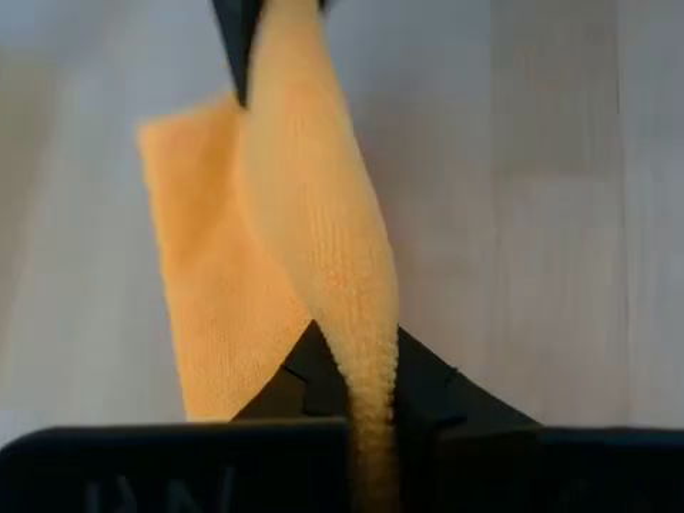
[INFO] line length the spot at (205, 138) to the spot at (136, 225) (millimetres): 55
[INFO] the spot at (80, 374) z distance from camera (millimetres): 206
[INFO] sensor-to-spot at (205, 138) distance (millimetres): 212
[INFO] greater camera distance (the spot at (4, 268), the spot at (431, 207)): spot at (4, 268)
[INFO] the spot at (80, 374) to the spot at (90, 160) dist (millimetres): 110
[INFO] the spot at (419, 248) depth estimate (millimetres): 183
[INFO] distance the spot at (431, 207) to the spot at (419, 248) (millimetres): 17
